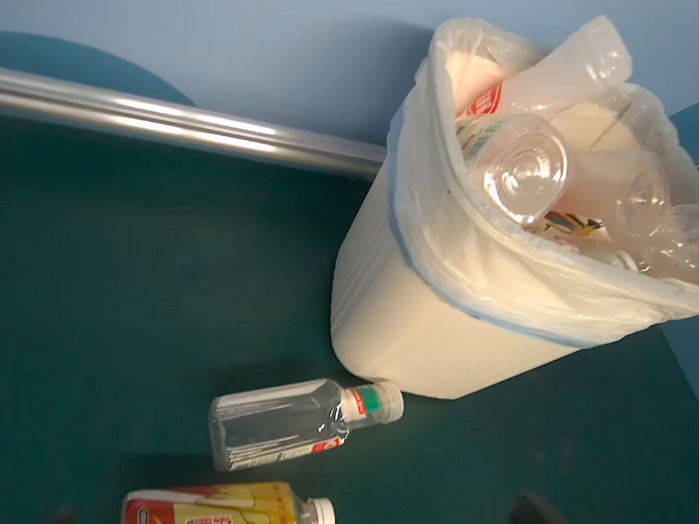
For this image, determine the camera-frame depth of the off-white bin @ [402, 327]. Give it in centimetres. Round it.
The depth is 39 cm.
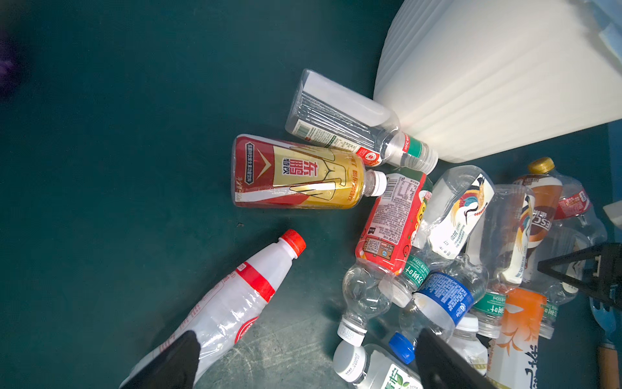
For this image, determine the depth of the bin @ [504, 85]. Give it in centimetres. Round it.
The depth is 19 cm.
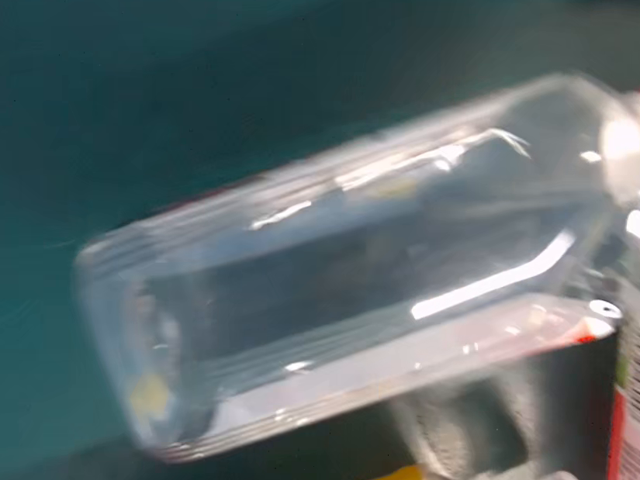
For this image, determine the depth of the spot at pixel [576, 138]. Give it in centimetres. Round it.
The depth is 12 cm.
